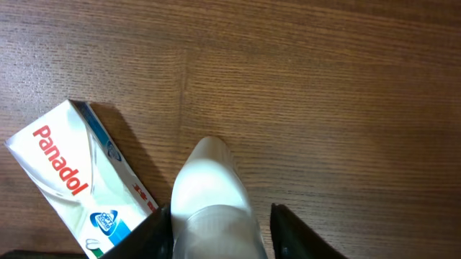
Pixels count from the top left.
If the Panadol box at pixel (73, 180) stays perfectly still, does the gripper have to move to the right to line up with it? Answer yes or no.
No.
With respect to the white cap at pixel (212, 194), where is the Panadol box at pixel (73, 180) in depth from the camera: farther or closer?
Farther.
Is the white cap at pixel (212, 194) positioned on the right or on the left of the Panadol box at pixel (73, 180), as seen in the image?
Right.
